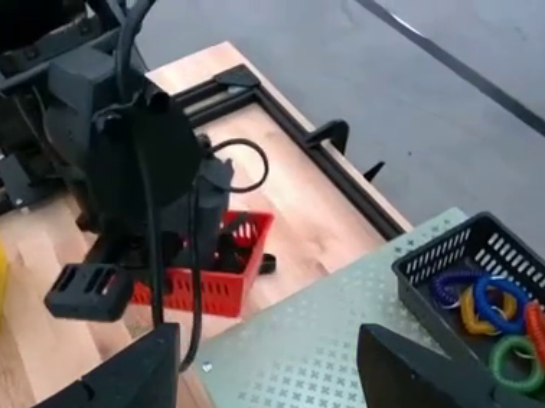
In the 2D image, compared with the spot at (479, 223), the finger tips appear lower.
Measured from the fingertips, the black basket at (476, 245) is 40.0cm away.
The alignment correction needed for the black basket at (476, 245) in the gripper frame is 22.5cm right and 8.4cm down.
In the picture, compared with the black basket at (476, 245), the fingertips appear lower.
